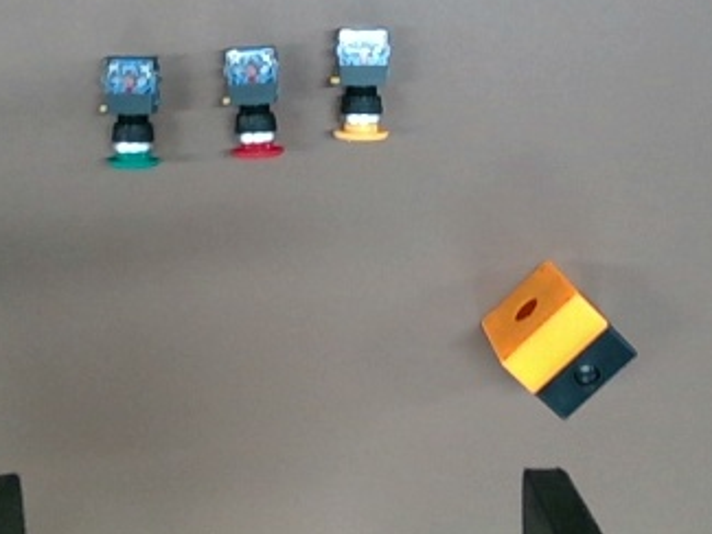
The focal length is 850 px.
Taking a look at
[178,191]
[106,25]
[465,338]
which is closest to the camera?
[106,25]

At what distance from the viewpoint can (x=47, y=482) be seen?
0.688m

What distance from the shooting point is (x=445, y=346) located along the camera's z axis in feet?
2.196

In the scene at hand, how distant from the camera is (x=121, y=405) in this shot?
67.0cm

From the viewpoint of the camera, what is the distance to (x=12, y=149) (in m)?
0.599

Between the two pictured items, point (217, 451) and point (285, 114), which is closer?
point (285, 114)

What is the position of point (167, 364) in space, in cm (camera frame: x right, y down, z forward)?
(-14.6, 7.4, 66.1)

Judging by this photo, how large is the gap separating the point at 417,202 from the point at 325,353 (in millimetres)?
138

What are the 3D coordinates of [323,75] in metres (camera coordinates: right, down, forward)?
(-0.024, -0.137, 0.594)

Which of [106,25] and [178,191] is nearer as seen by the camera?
[106,25]

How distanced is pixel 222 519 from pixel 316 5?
41.7 cm

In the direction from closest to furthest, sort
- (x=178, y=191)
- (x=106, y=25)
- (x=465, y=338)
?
(x=106, y=25) → (x=178, y=191) → (x=465, y=338)

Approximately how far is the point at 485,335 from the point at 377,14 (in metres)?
0.259

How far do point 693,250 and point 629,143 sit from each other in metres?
0.101

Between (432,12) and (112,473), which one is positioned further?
(112,473)

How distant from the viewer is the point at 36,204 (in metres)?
0.613

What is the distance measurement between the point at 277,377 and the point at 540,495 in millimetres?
515

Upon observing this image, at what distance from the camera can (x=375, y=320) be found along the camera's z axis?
25.93 inches

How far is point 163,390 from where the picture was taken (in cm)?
66.8

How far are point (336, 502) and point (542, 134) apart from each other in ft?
1.107

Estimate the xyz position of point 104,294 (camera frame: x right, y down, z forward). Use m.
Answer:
(-0.190, 0.020, 0.639)

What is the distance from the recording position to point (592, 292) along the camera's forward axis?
66.1 cm

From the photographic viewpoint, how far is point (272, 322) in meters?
0.654
